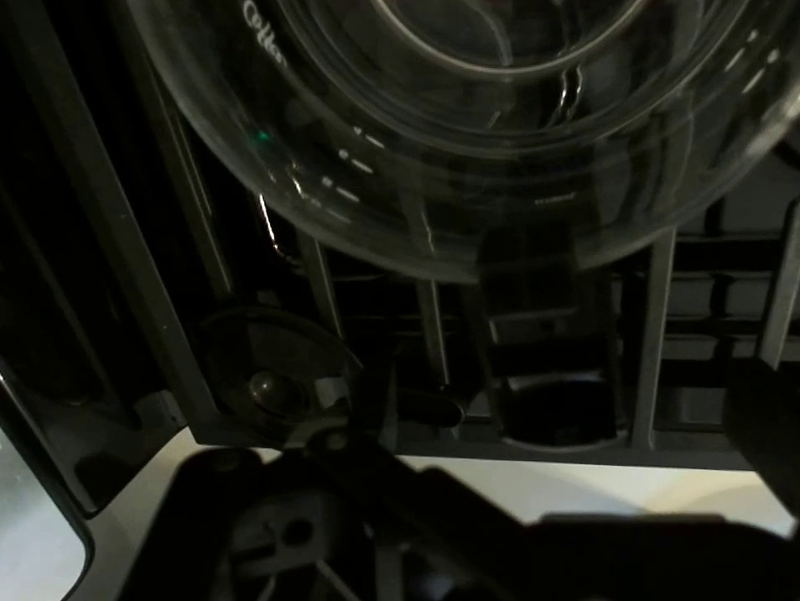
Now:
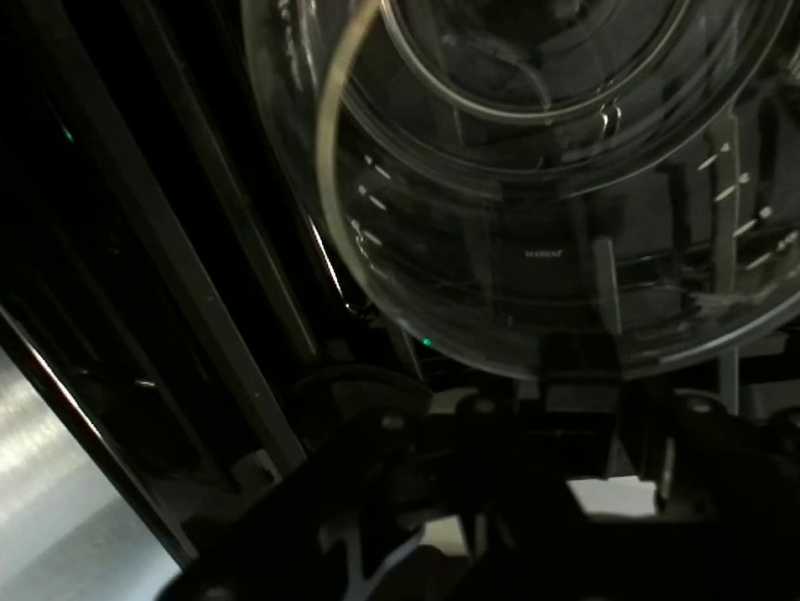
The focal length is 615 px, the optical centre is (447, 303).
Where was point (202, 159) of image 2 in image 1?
[128, 61]
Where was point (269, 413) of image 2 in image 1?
[177, 349]
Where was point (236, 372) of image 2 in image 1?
[146, 300]
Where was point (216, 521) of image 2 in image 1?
[110, 456]
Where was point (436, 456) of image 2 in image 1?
on the gripper
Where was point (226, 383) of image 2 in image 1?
[134, 311]
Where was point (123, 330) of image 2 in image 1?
[28, 239]
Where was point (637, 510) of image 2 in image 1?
[545, 499]
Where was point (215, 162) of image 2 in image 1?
[142, 67]
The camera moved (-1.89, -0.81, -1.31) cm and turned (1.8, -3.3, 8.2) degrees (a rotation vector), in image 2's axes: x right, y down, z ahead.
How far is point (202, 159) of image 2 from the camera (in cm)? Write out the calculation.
Match in image 1: (128, 61)
Lens distortion: small
Without the rotation = (128, 61) rotated by (-1.8, 3.3, -8.2) degrees = (146, 133)
Shift in x = 146 - 202 = -56 px
Pixels from centre = 146 - 447 = -301 px
Depth = (focal length * move right - pixels from centre * move ahead) / shift = (615 * (-1.89) - (-301) * (-1.31)) / (-56) = (-1162.35 - 394.31) / (-56) = -1556.66 / (-56) = 27.8 cm
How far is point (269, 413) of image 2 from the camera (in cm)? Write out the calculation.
Match in image 1: (177, 349)
Lens distortion: small
Without the rotation = (177, 349) rotated by (-1.8, 3.3, -8.2) degrees = (228, 402)
Shift in x = 228 - 269 = -41 px
Pixels from centre = 228 - 447 = -219 px
Depth = (focal length * move right - pixels from centre * move ahead) / shift = (615 * (-1.89) - (-219) * (-1.31)) / (-41) = (-1162.35 - 286.89) / (-41) = -1449.24 / (-41) = 35.3 cm
